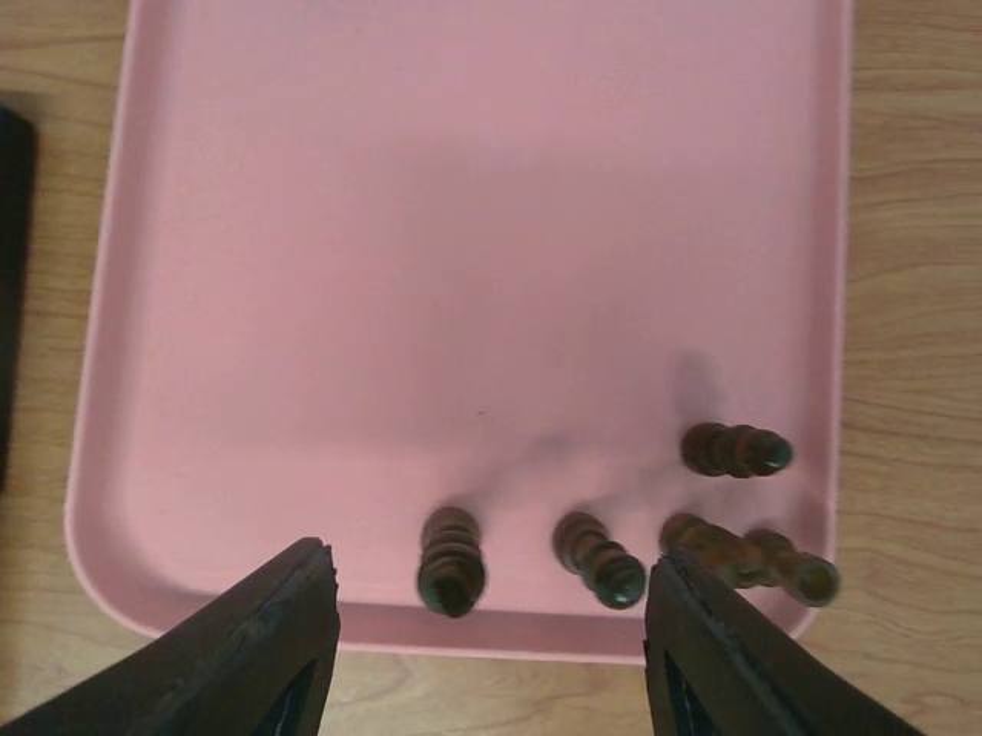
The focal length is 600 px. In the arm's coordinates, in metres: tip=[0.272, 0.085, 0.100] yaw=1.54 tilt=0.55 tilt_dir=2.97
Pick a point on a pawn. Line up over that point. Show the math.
Pawn: pixel (585, 548)
Where the gripper would land: (475, 506)
Gap right in the picture ≈ 0.028 m
Gap up in the picture ≈ -0.008 m
Picture right, in the arm's axes = (cos(yaw), sin(yaw)) = (cos(1.54), sin(1.54)) = (0.031, 1.000)
Picture up, in the arm's axes = (-sin(yaw), cos(yaw)) = (-1.000, 0.031)
Move = gap right × picture right + gap up × picture up = 0.028 × (0.031, 1.000) + (-0.008) × (-1.000, 0.031) = (0.009, 0.028) m
New position = tip + move = (0.272, 0.085) + (0.009, 0.028) = (0.281, 0.113) m
Distance to move = √(0.009² + 0.028²) = 0.029 m
Lined up already (within 0.02 m)? 0.029 ≥ 0.02, so no
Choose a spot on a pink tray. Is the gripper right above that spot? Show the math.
Pink tray: pixel (434, 252)
Where the gripper would land: (475, 506)
Gap right in the picture ≈ -0.013 m
Gap up in the picture ≈ 0.079 m
Picture right, in the arm's axes = (cos(yaw), sin(yaw)) = (cos(1.54), sin(1.54)) = (0.031, 1.000)
Picture up, in the arm's axes = (-sin(yaw), cos(yaw)) = (-1.000, 0.031)
Move = gap right × picture right + gap up × picture up = -0.013 × (0.031, 1.000) + 0.079 × (-1.000, 0.031) = (-0.079, -0.011) m
New position = tip + move = (0.272, 0.085) + (-0.079, -0.011) = (0.193, 0.074) m
Distance to move = √((-0.079)² + (-0.011)²) = 0.080 m
Lined up (within 0.02 m)? 0.080 ≥ 0.02, so no
